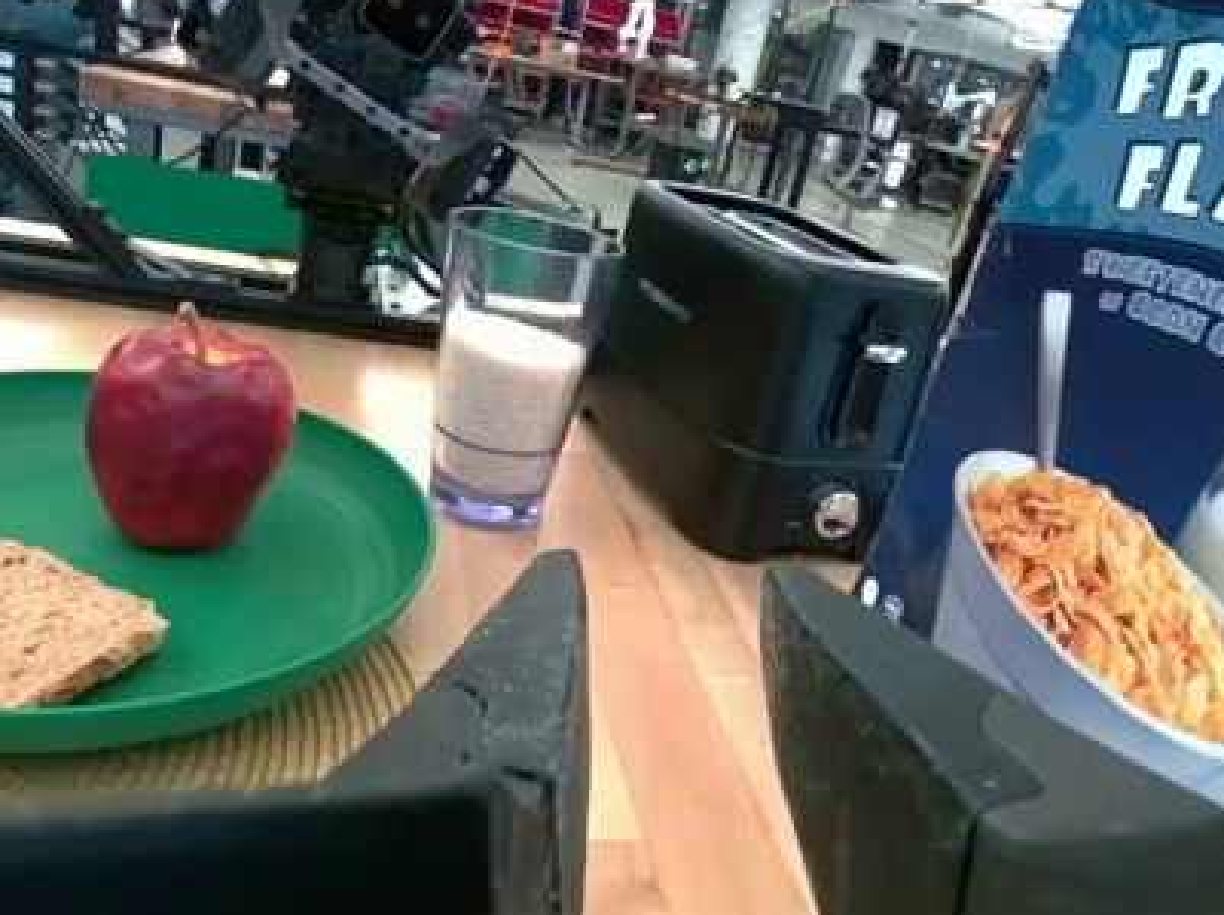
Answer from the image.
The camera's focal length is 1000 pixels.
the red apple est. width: 6.8cm
